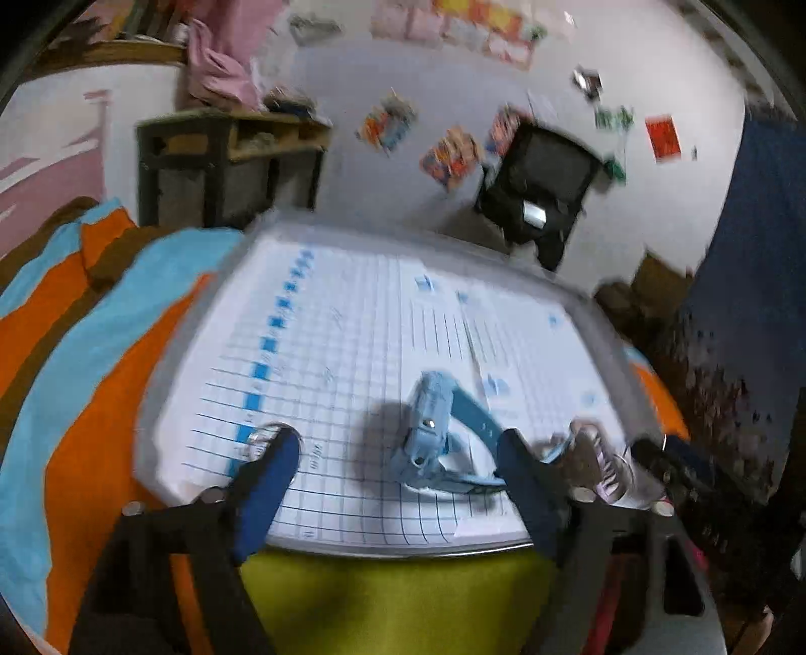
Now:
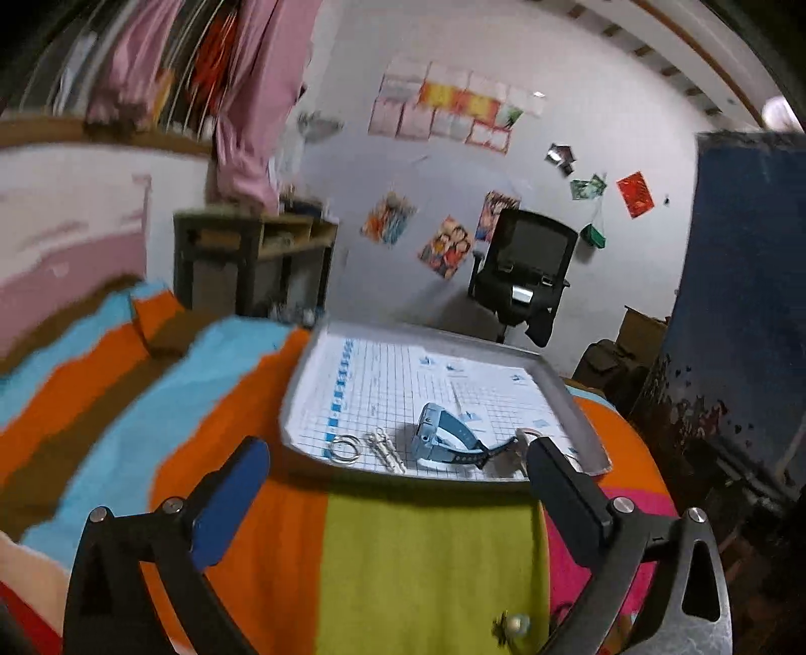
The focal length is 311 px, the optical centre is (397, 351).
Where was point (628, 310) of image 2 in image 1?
[648, 253]
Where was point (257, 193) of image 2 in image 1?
[232, 91]
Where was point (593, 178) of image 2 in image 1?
[620, 109]
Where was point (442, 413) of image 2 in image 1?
[455, 396]
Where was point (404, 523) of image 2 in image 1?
[373, 593]
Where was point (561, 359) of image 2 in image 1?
hidden
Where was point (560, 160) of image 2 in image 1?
[586, 86]
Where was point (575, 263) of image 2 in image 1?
[592, 193]
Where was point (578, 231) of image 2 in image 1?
[599, 160]
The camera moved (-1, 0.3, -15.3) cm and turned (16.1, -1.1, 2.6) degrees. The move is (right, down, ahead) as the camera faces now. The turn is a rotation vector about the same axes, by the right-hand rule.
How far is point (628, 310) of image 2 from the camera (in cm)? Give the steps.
Same point in image 1: (648, 253)
Lens distortion: too large to triangulate
Depth by eye ≈ 134.2 cm
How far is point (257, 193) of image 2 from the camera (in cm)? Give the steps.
Same point in image 1: (232, 91)
Lens distortion: too large to triangulate
Depth by eye ≈ 99.6 cm
